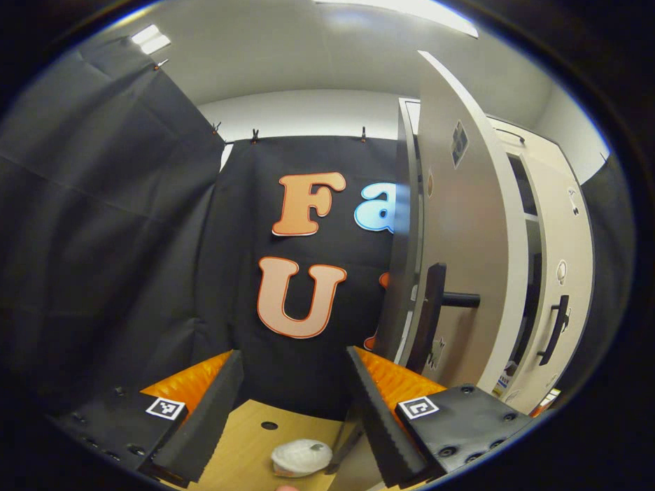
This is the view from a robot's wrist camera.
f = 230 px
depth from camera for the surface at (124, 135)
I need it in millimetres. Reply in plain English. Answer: The image puts the surface at (124, 135) at a depth of 359 mm.
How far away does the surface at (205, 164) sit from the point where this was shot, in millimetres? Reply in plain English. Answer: Along the camera's viewing axis, the surface at (205, 164) is 789 mm out.
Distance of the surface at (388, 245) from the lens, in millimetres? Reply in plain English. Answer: Measured from the camera, the surface at (388, 245) is 778 mm away.
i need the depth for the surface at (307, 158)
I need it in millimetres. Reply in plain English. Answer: The depth of the surface at (307, 158) is 946 mm.
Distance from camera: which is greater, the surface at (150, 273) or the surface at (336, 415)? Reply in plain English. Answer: Of the surface at (150, 273) and the surface at (336, 415), the more distant from the viewpoint is the surface at (336, 415).
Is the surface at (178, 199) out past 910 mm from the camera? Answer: nope
